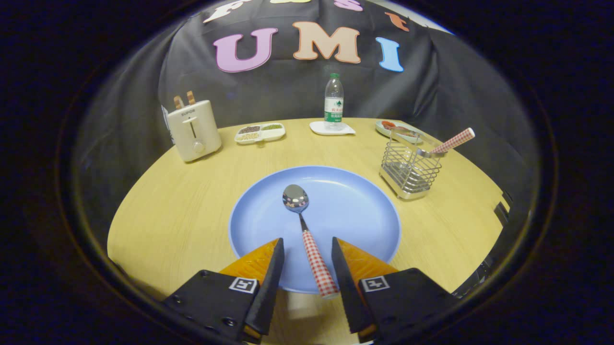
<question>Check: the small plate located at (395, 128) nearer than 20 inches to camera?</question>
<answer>yes</answer>
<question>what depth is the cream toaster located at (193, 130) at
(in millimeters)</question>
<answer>Maybe 300 millimeters.</answer>
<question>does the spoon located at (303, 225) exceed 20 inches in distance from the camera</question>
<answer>no</answer>
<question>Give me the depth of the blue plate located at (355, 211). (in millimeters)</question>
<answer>It's 212 millimeters away.</answer>
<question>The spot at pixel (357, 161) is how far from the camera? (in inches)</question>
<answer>About 13.4 inches from the camera.</answer>
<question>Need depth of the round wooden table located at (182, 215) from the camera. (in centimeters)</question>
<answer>It's 19.0 centimeters away.</answer>
